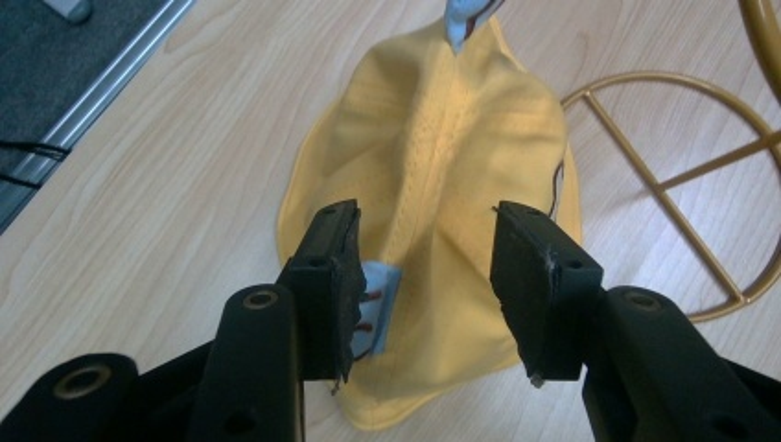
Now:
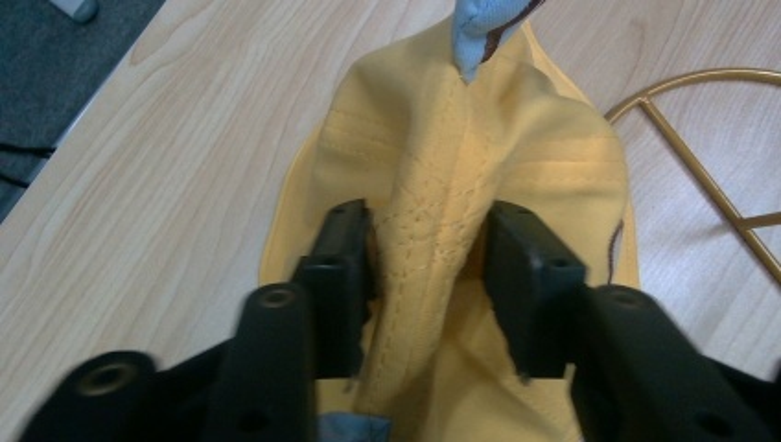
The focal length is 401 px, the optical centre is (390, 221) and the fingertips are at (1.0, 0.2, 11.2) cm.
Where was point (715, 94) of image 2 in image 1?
[640, 91]
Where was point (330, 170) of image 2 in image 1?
[349, 126]
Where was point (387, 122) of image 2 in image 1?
[395, 87]
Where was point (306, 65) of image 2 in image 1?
[318, 57]
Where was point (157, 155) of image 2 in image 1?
[188, 128]
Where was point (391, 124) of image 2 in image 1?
[398, 88]
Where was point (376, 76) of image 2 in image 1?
[390, 52]
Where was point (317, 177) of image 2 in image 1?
[338, 134]
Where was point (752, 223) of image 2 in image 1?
[667, 186]
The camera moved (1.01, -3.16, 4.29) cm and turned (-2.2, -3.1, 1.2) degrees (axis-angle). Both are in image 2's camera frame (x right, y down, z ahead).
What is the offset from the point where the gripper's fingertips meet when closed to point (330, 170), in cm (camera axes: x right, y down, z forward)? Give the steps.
Same point in image 1: (349, 126)
Lens distortion: small
Corrected for the turn = (349, 126) rotated by (2.2, 3.1, -1.2) degrees = (368, 111)
Parallax in y = 111 - 170 = -59 px
Pixels from centre = 111 - 221 = -110 px
Depth = (focal length · move down - pixels from centre · move ahead) / parallax = (401 · (-3.16) - (-110) · 4.29) / (-59) = (-1267.16 - (-471.9)) / (-59) = -795.26 / (-59) = 13.5 cm
Right of the camera = (x - centre x) · depth / focal length = (330 - 390) · 13.5 / 401 = -2.0 cm
Down from the camera = (y - centre y) · depth / focal length = (170 - 221) · 13.5 / 401 = -1.7 cm
From the fingertips = (right, down, depth) - fingertips = (-2.0, -1.7, 13.5) - (1.0, 0.2, 11.2) = (-3.0, -1.9, 2.3) cm
Would the fingertips close on that exact spot? no
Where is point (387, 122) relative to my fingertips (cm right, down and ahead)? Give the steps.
Same point in image 1: (395, 87)
Lens distortion: small
Corrected for the turn = (395, 87) rotated by (2.2, 3.1, -1.2) degrees = (414, 69)
Parallax in y = 69 - 122 = -53 px
Pixels from centre = 69 - 221 = -152 px
Depth = (focal length · move down - pixels from centre · move ahead) / parallax = (401 · (-3.16) - (-152) · 4.29) / (-53) = (-1267.16 - (-652.08)) / (-53) = -615.08 / (-53) = 11.6 cm
Right of the camera = (x - centre x) · depth / focal length = (387 - 390) · 11.6 / 401 = -0.1 cm
Down from the camera = (y - centre y) · depth / focal length = (122 - 221) · 11.6 / 401 = -2.9 cm
From the fingertips = (right, down, depth) - fingertips = (-0.1, -2.9, 11.6) - (1.0, 0.2, 11.2) = (-1.1, -3.1, 0.4) cm
Would the fingertips close on that exact spot? no
